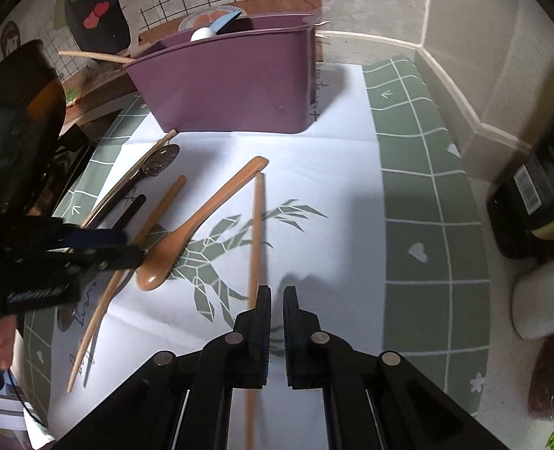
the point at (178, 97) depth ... 19 centimetres
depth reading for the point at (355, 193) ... 17 centimetres
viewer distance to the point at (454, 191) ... 15 centimetres
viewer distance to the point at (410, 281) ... 13 centimetres
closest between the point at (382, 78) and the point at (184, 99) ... the point at (184, 99)
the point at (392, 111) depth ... 21 centimetres
